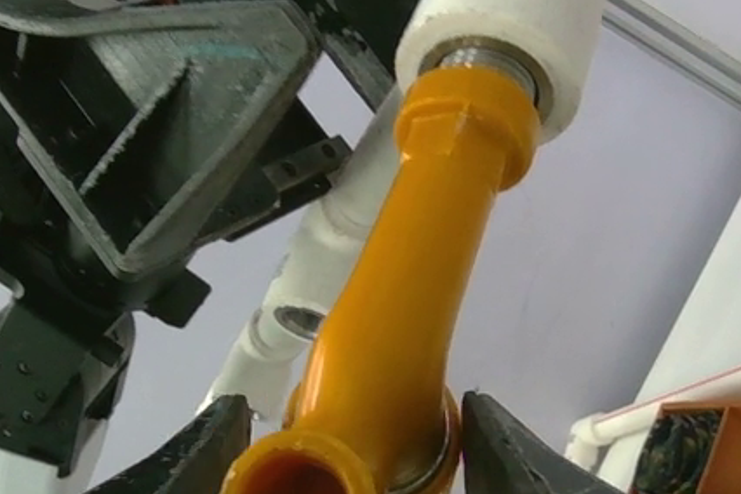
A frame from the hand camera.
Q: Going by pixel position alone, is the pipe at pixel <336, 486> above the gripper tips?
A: Nope
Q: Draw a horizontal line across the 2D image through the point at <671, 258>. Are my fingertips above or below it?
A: Below
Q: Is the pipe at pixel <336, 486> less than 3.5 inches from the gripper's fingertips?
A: Yep
